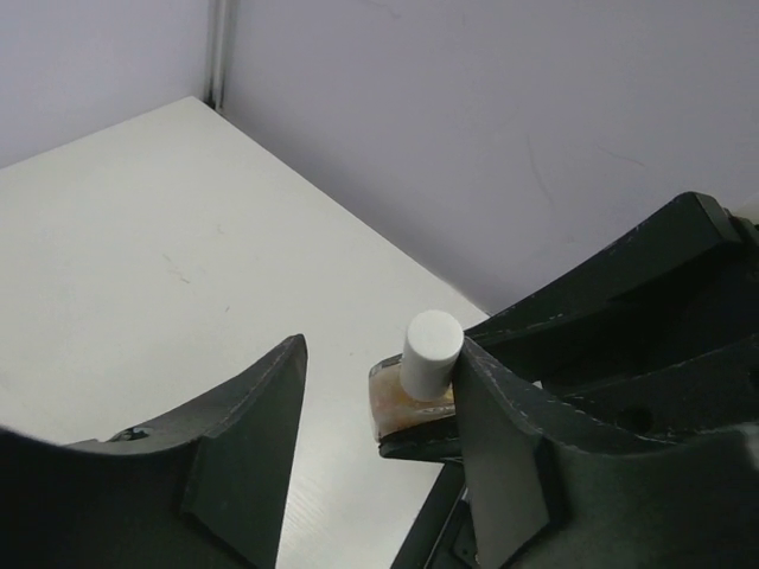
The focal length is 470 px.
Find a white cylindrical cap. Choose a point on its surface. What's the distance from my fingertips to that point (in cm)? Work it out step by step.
Where the fingertips would meet: pixel (376, 345), depth ≈ 14.9 cm
White cylindrical cap: pixel (433, 344), depth ≈ 12.7 cm
Forward = object depth − fingertip depth = 12.7 − 14.9 = -2.2 cm
Right of the fingertips ≈ 1.6 cm
Down from the fingertips ≈ -0.3 cm
Total distance = √(forward² + right² + down²) = √((-2.2)² + 1.6² + (-0.3)²) = 2.7 cm
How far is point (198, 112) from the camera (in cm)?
80.5
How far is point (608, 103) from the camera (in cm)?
54.8
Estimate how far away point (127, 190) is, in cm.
66.1
